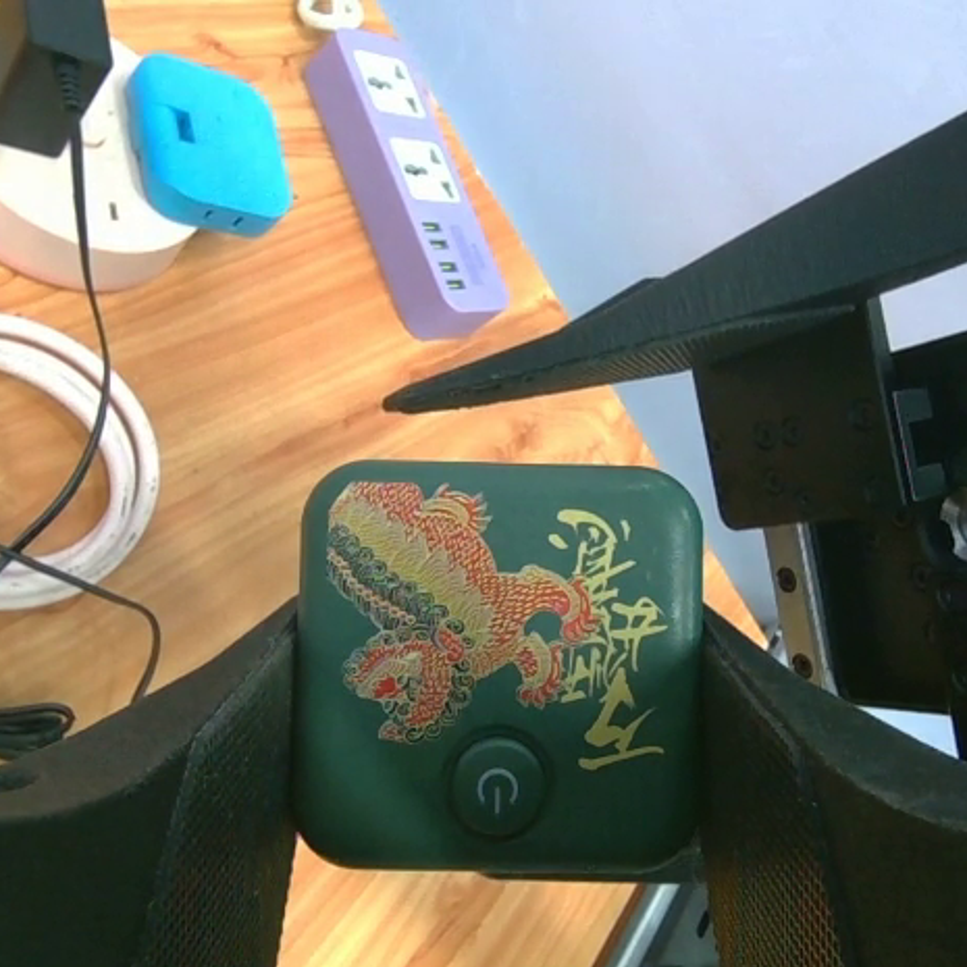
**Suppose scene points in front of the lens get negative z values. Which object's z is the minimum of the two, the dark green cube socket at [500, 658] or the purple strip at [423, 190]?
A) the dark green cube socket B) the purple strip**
B)

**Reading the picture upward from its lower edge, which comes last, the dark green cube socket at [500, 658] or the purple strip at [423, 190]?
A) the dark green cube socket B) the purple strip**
B)

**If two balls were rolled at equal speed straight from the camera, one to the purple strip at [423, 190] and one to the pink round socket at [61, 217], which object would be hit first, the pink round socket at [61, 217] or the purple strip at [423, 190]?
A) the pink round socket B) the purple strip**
A)

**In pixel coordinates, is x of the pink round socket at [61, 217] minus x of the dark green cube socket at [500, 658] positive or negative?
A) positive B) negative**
B)

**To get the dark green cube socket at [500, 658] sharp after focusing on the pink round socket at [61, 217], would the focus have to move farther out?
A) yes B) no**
B)

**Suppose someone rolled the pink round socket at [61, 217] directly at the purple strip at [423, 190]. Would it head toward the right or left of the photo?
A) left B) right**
B)

